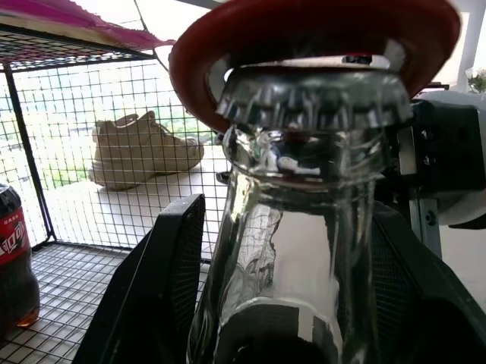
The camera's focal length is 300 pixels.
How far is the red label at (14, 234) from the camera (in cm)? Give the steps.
Physical span ≈ 3.1 cm
Edges: (14, 212), (14, 258)
Span in pixels = 258 - 212 = 46 px
Depth = focal length · physical span / span in pixels = 300 · 3.1 / 46 = 20.2 cm
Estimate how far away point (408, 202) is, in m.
0.13
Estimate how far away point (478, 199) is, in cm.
13.2
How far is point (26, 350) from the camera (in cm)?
20.6
